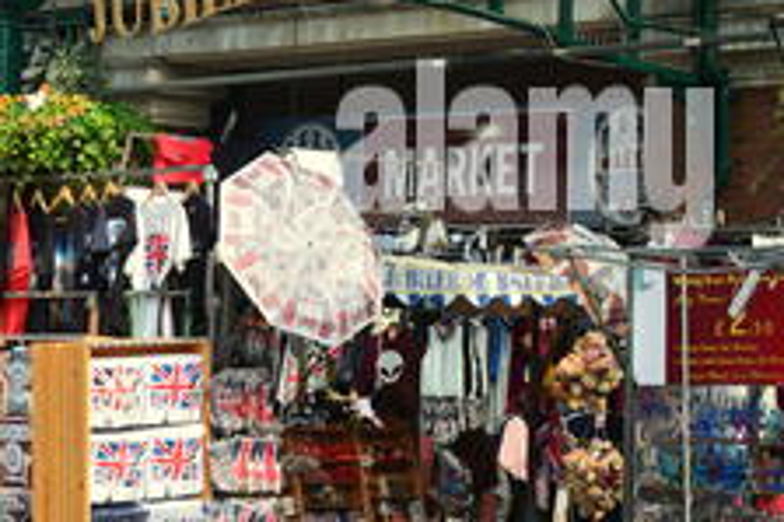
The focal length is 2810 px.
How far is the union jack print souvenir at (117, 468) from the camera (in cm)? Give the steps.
Endpoints: (116, 434), (116, 503)
Actual size ≈ 34.8 cm
Size in the image = 503 − 434 = 69 px
Depth = focal length × actual size ÷ size in the image = 2810 × 34.8 ÷ 69 = 1417.2 cm
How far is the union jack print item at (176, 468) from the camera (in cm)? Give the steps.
Endpoints: (176, 430), (176, 498)
Actual size ≈ 34.4 cm
Size in the image = 498 − 430 = 68 px
Depth = focal length × actual size ÷ size in the image = 2810 × 34.4 ÷ 68 = 1421.5 cm
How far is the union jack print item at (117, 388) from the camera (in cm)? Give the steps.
Endpoints: (116, 357), (116, 429)
Actual size ≈ 36.0 cm
Size in the image = 429 − 357 = 72 px
Depth = focal length × actual size ÷ size in the image = 2810 × 36.0 ÷ 72 = 1405.0 cm
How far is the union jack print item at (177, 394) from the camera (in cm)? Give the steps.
Endpoints: (177, 355), (177, 424)
Actual size ≈ 35.5 cm
Size in the image = 424 − 355 = 69 px
Depth = focal length × actual size ÷ size in the image = 2810 × 35.5 ÷ 69 = 1445.7 cm
